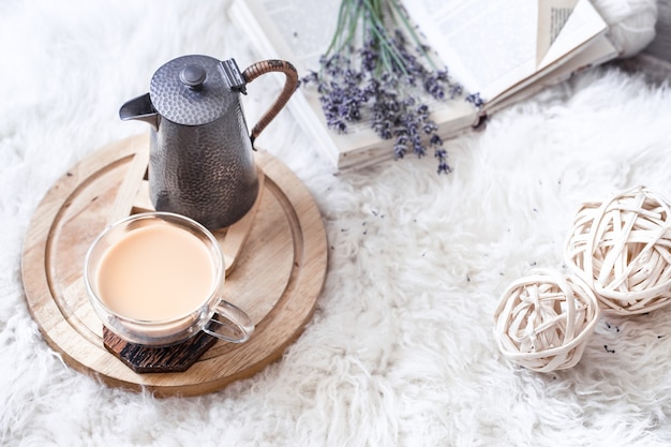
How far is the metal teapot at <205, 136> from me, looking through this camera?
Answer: 101.3cm
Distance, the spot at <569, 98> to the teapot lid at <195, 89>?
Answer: 46.0cm
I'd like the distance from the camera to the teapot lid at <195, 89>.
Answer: 99.9cm
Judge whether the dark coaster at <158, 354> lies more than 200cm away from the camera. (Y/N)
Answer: N
